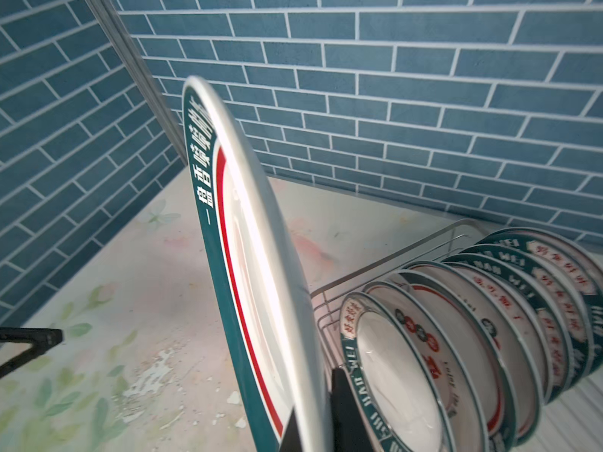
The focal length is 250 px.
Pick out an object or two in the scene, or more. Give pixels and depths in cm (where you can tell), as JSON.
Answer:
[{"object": "dish rack", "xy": [384, 261], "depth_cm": 50.1}, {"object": "white plate", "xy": [251, 254]}]

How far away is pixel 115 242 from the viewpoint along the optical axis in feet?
2.192

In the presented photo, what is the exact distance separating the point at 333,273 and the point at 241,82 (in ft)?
1.455

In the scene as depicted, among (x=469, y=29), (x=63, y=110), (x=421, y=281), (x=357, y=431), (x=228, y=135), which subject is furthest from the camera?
(x=63, y=110)

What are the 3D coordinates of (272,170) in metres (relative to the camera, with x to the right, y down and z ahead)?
(-0.080, -0.146, 0.753)

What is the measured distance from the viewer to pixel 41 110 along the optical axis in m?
0.564

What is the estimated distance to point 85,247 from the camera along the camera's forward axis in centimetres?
67.4

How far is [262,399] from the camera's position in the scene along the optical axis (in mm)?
173

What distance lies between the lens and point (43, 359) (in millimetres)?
505

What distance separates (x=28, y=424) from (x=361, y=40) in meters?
0.799

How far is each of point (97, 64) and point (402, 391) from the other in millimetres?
850

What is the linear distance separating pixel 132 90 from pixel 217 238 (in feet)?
2.334

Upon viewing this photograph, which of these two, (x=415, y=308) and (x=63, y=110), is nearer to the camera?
(x=415, y=308)

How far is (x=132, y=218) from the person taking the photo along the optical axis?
2.505 feet

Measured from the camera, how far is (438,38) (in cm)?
36.8

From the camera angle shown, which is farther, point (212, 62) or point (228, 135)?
point (212, 62)

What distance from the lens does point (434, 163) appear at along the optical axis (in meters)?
0.501

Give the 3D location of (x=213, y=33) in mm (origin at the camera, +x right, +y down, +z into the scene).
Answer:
(-172, -359, 540)
